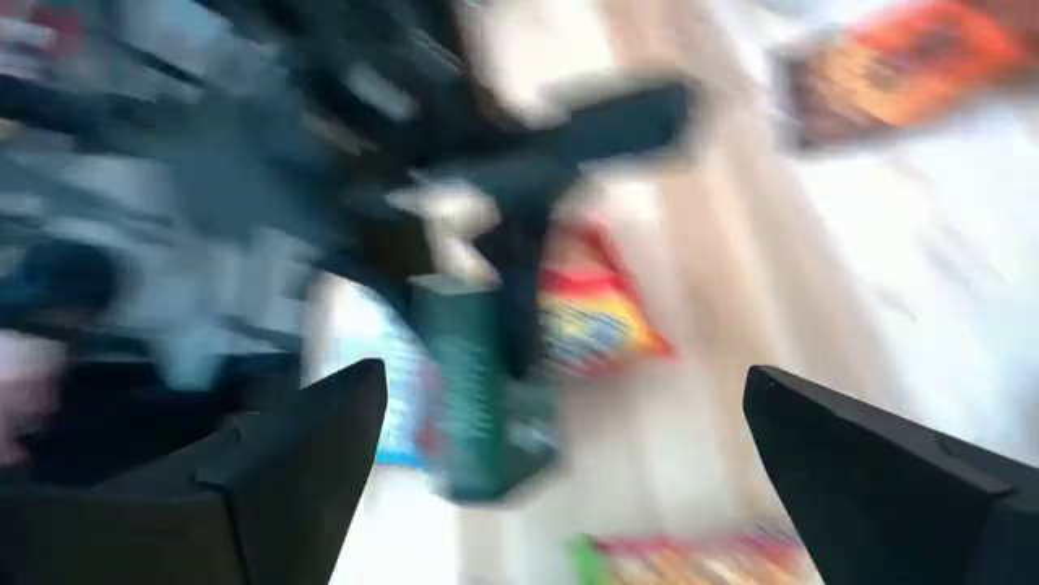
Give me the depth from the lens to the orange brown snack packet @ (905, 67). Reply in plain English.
The camera is separated from the orange brown snack packet @ (905, 67) by 278 mm.

